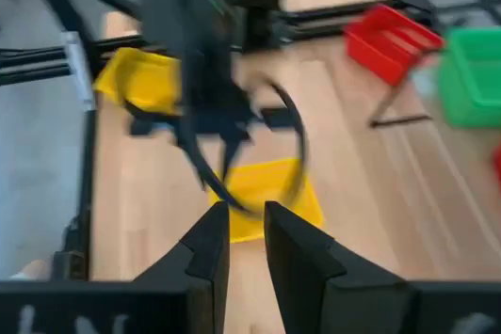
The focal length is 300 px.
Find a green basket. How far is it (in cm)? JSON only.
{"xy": [472, 97], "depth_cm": 35.1}
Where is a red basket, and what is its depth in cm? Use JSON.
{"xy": [388, 39], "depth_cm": 62.8}
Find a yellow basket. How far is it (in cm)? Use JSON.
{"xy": [152, 86], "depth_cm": 61.6}
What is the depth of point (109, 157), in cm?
57.0
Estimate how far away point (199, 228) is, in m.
0.08
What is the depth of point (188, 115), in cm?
31.7
